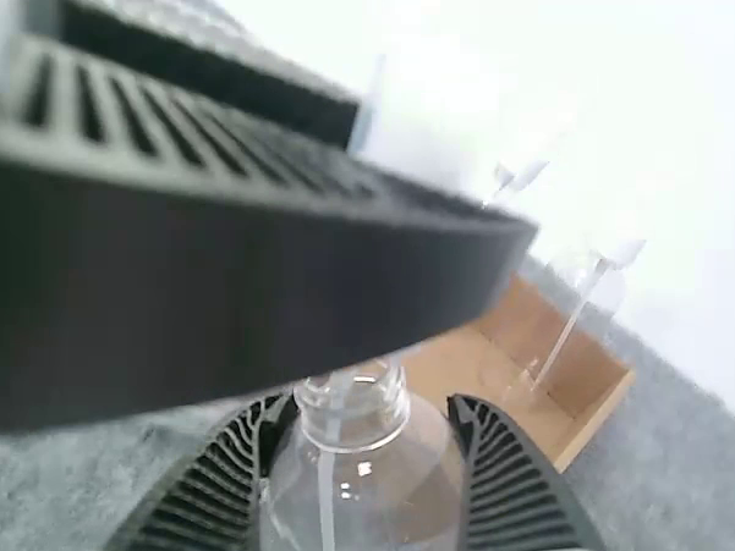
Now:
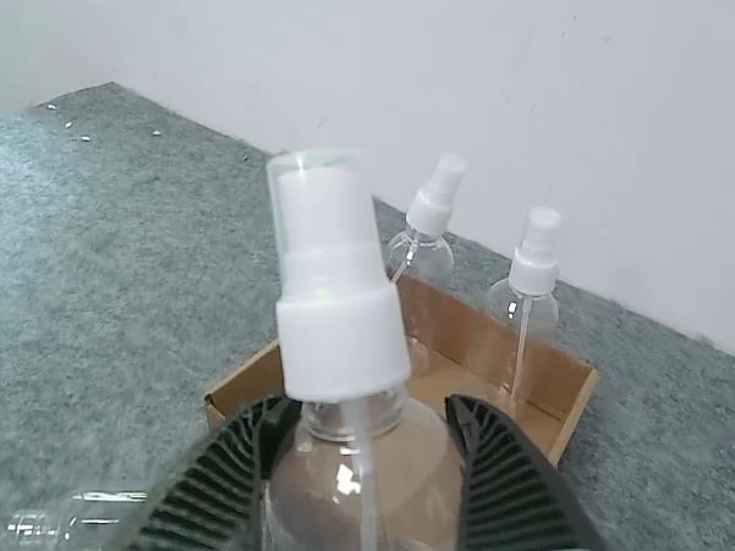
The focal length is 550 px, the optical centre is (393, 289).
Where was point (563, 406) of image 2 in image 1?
[582, 406]
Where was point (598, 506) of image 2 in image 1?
[601, 509]
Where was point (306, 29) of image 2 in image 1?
out of view
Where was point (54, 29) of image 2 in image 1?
out of view
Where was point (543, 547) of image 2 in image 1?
on the gripper
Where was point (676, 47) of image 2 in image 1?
out of view
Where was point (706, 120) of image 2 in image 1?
out of view
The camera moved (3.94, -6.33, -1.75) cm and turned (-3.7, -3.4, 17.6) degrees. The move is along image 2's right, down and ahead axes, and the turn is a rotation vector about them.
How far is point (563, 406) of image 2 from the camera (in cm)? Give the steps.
Same point in image 1: (582, 406)
Lens distortion: small
Without the rotation = (582, 406) rotated by (3.7, 3.4, -17.6) degrees = (639, 304)
Shift in y = 304 - 406 = -102 px
Pixels from centre = 304 - 289 = 15 px
Depth = (focal length * move down - pixels from centre * move ahead) / shift = (550 * (-6.33) - 15 * (-1.75)) / (-102) = (-3481.5 - (-26.25)) / (-102) = -3455.25 / (-102) = 33.9 cm
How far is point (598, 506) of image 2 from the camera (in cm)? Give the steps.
Same point in image 1: (601, 509)
Lens distortion: small
Without the rotation = (601, 509) rotated by (3.7, 3.4, -17.6) degrees = (687, 397)
Shift in y = 397 - 506 = -109 px
Pixels from centre = 397 - 289 = 108 px
Depth = (focal length * move down - pixels from centre * move ahead) / shift = (550 * (-6.33) - 108 * (-1.75)) / (-109) = (-3481.5 - (-189)) / (-109) = -3292.5 / (-109) = 30.2 cm
